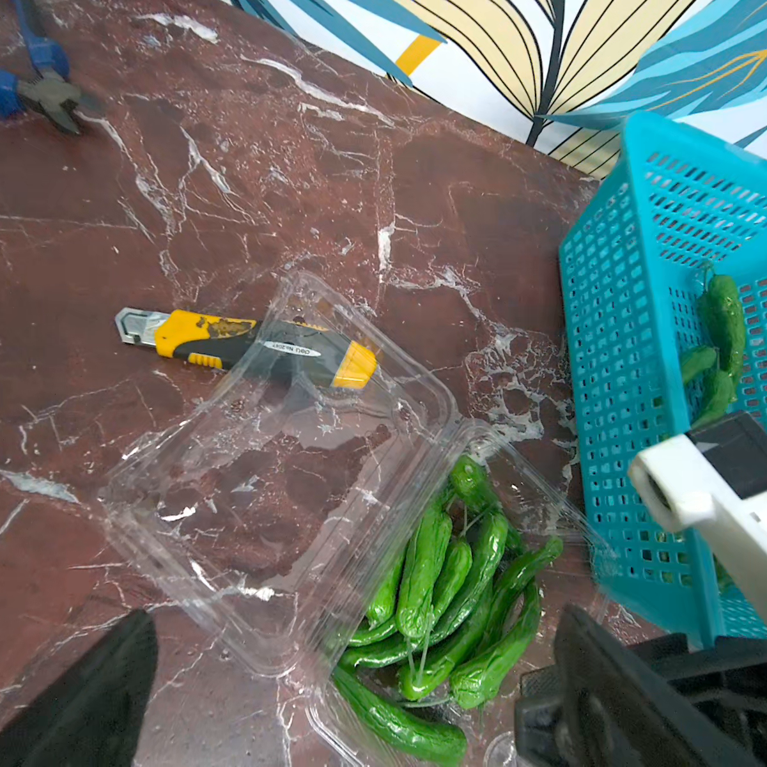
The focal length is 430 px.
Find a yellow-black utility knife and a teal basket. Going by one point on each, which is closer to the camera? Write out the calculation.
Yellow-black utility knife: at (203, 339), depth ~ 25.5 cm
Teal basket: at (693, 203), depth ~ 36.8 cm
Compare the depths: 25.5 < 36.8
Closer: yellow-black utility knife
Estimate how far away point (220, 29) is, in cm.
33.9
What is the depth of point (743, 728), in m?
0.122
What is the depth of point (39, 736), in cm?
6.3
